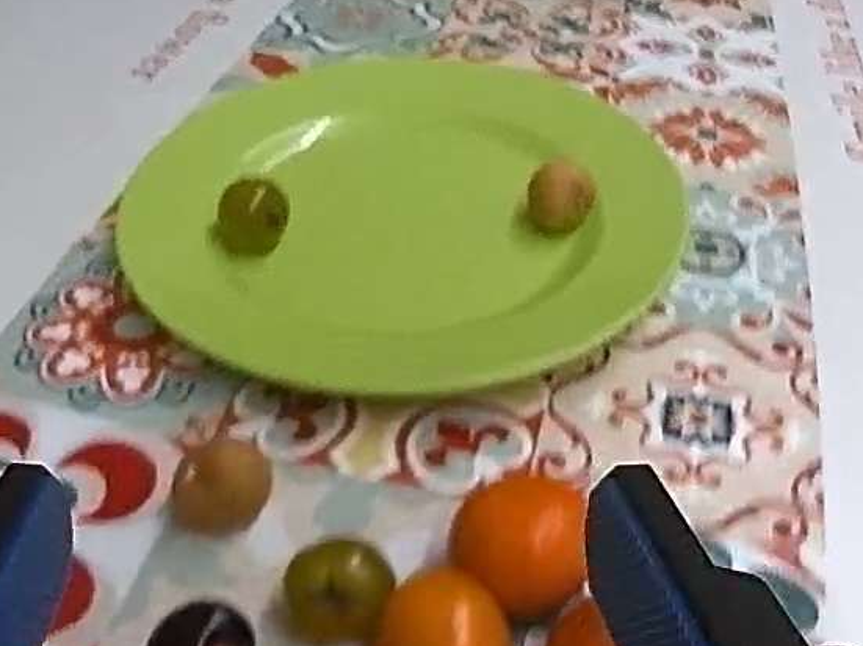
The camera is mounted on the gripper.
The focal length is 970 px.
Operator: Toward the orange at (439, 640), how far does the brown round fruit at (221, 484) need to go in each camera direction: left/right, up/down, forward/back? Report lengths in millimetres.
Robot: right: 55; down: 24; back: 51
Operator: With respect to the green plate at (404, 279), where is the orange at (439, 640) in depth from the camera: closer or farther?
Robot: closer
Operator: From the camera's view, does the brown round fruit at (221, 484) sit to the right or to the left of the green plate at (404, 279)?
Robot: left
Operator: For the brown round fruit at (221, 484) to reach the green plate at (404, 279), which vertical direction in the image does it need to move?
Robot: up
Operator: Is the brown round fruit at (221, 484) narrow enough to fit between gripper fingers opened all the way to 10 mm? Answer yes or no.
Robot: No
